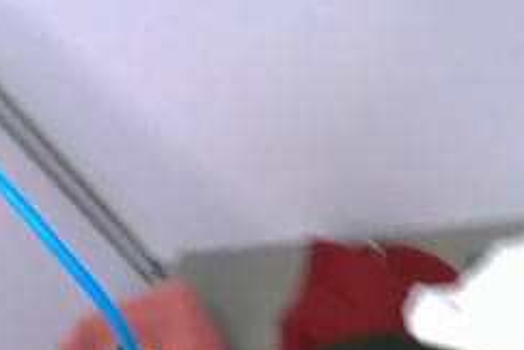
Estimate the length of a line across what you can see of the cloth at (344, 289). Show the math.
Real size ≈ 15.7 cm
Endpoints: (290, 306), (441, 261)
Size in pixels = sqrt((441 - 290)^2 + (306 - 261)^2) = 158 px
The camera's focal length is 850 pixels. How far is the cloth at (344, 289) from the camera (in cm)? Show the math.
Distance = focal length * real size / size in pixels = 850 * 15.7 / 158 = 84.5 cm
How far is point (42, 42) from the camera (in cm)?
90.9
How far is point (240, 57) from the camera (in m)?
0.81
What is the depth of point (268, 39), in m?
0.78
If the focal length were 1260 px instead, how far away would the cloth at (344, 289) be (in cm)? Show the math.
Distance = focal length * real size / size in pixels = 1260 * 15.7 / 158 = 125.2 cm
